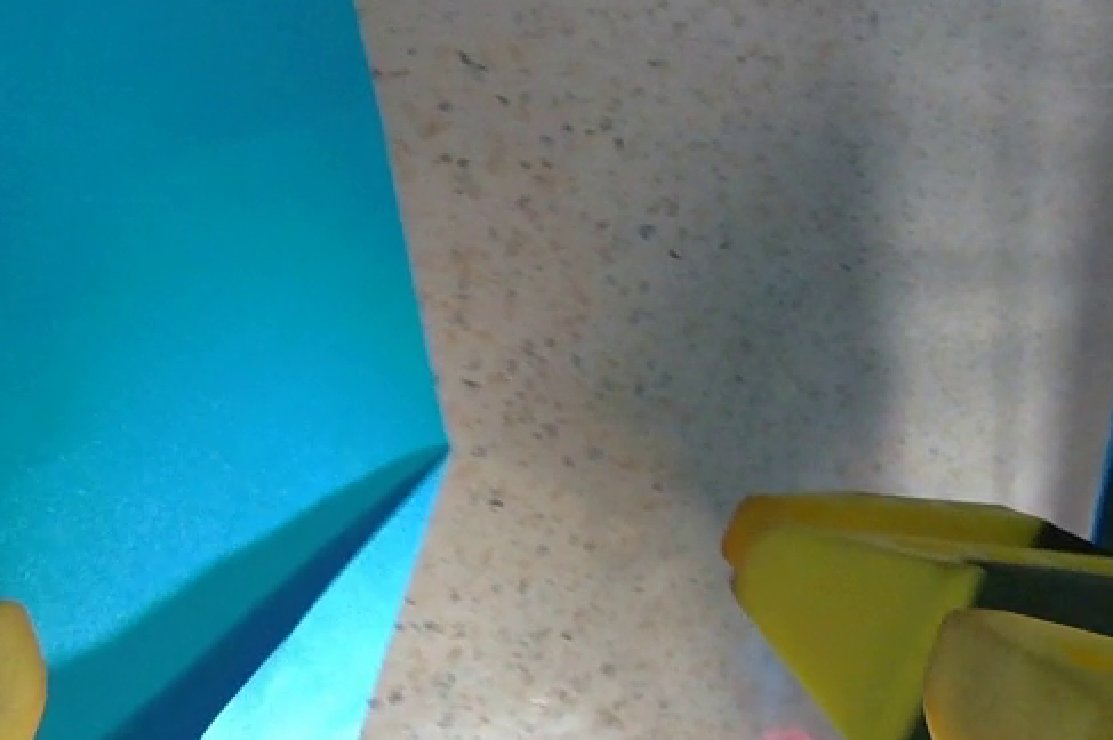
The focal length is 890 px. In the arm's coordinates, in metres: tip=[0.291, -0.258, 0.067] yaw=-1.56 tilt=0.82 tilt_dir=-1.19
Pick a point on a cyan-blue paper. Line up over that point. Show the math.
Cyan-blue paper: pixel (83, 355)
Where the gripper would land: (234, 517)
Offset right in the image ≈ -0.020 m
Offset up in the image ≈ 0.028 m
Image right, in the arm's axes = (cos(yaw), sin(yaw)) = (cos(-1.56), sin(-1.56)) = (0.011, -1.000)
Image up, in the arm's axes = (-sin(yaw), cos(yaw)) = (1.000, 0.011)
Move = offset right × image right + offset up × image up = -0.020 × (0.011, -1.000) + 0.028 × (1.000, 0.011) = (0.028, 0.020) m
New position = tip + move = (0.291, -0.258) + (0.028, 0.020) = (0.319, -0.238) m
Length of the move = √(0.028² + 0.020²) = 0.034 m
Lined up already (within 0.02 m)? 0.034 ≥ 0.02, so no
